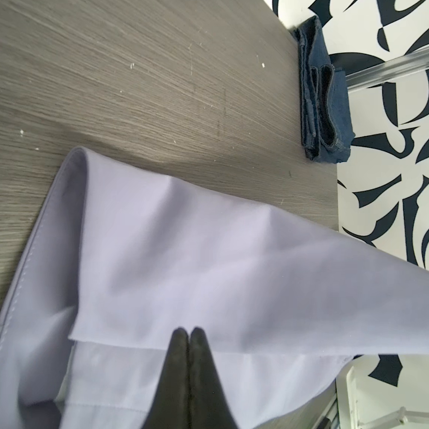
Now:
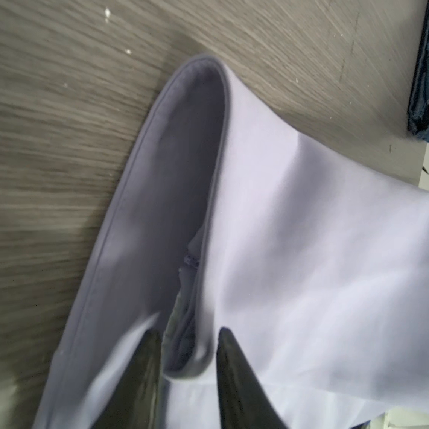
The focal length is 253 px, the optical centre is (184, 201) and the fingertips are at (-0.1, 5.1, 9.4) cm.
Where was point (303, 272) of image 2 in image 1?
[166, 265]
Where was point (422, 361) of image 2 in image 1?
[268, 318]
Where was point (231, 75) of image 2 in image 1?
[90, 154]
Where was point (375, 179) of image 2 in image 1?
[222, 199]
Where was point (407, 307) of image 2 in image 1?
[260, 285]
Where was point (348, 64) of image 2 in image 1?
[224, 123]
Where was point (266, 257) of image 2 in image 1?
[143, 258]
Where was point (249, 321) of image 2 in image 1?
[129, 300]
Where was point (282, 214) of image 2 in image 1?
[155, 230]
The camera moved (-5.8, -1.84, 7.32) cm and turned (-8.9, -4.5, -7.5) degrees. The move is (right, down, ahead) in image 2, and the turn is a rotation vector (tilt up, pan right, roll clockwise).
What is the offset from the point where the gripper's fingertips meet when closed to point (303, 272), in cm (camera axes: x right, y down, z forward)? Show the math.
Match in image 1: (166, 265)
Lens distortion: small
Corrected for the turn = (166, 265) rotated by (8.9, 4.5, 7.5) degrees = (181, 223)
Disparity in x = 181 - 303 = -122 px
Pixels from centre = 181 - 184 = -3 px
Depth = (focal length × move right - pixels from centre × move ahead) / disparity = (253 × (-5.8) - (-3) × 7.32) / (-122) = (-1467.4 - (-21.96)) / (-122) = -1445.44 / (-122) = 11.8 cm
Right of the camera ≈ 5.6 cm
Down from the camera ≈ 3.1 cm
From the fingertips = (right, down, depth) - fingertips = (5.6, 3.1, 11.8) - (-0.1, 5.1, 9.4) = (5.7, -2.0, 2.4) cm
Between the fingers? no
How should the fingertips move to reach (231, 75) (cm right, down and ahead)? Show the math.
Match in image 1: (90, 154)
Lens distortion: small
Corrected for the turn = (90, 154) rotated by (8.9, 4.5, 7.5) degrees = (118, 103)
Disparity in x = 118 - 231 = -113 px
Pixels from centre = 118 - 184 = -66 px
Depth = (focal length × move right - pixels from centre × move ahead) / disparity = (253 × (-5.8) - (-66) × 7.32) / (-113) = (-1467.4 - (-483.12)) / (-113) = -984.28 / (-113) = 8.7 cm
Right of the camera ≈ 1.6 cm
Down from the camera ≈ -4.0 cm
From the fingertips = (right, down, depth) - fingertips = (1.6, -4.0, 8.7) - (-0.1, 5.1, 9.4) = (1.7, -9.1, -0.7) cm
Between the fingers? no
